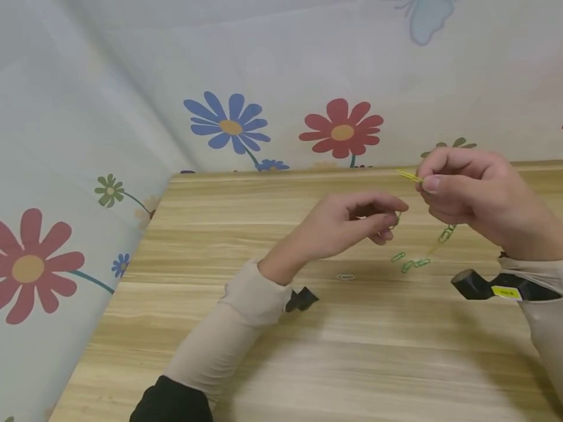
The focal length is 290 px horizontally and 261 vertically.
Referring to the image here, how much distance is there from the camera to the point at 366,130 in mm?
523

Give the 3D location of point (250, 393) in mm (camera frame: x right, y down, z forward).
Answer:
(-41, 266, 378)

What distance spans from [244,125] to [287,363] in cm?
43.8

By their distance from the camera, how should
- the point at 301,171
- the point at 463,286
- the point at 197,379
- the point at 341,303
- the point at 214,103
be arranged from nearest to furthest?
the point at 463,286
the point at 197,379
the point at 341,303
the point at 214,103
the point at 301,171

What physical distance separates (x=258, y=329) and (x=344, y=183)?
14.46 inches

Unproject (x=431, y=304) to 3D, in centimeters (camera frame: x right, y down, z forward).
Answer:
(22.3, 15.4, 41.8)

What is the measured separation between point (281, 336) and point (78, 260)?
0.36m

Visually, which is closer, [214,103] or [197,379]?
[197,379]

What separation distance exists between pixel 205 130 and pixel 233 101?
10.9 cm

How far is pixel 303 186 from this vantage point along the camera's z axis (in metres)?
0.59

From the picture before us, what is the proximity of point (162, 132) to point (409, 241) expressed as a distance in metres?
0.52

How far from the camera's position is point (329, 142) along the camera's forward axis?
21.79 inches

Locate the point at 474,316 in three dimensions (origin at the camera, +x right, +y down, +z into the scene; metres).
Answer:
(0.274, 0.166, 0.397)

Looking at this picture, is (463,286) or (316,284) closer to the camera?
(463,286)

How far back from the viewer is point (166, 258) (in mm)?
565

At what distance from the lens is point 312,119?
0.50 metres

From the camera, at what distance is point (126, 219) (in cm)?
59.7

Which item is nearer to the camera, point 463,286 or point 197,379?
point 463,286

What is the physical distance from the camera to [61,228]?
0.46m

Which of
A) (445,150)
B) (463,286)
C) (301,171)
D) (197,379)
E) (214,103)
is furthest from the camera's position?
(301,171)

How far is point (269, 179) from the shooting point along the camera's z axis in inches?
24.54

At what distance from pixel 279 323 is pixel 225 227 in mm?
231

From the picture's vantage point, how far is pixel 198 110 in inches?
20.63
